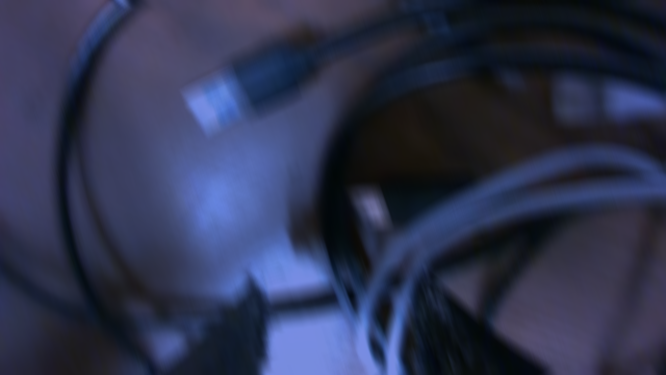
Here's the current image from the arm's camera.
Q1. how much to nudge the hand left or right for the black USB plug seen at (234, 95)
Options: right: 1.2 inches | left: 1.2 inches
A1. left: 1.2 inches

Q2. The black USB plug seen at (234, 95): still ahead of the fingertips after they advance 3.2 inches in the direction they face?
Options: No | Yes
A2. No

